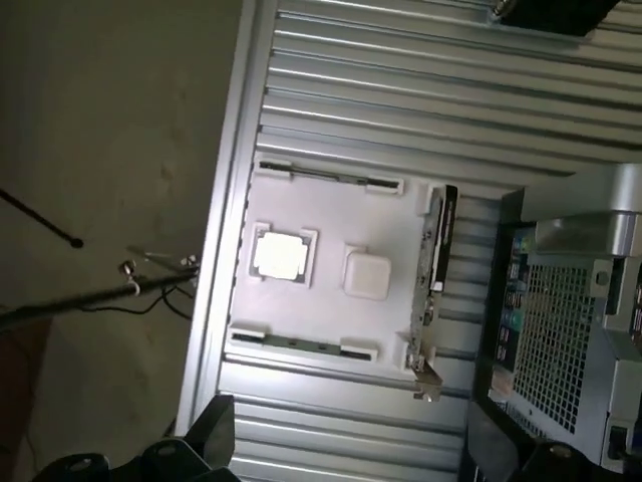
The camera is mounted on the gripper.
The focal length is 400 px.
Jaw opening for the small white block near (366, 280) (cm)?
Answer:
2.9 cm
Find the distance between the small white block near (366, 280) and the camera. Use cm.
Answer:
25.8 cm
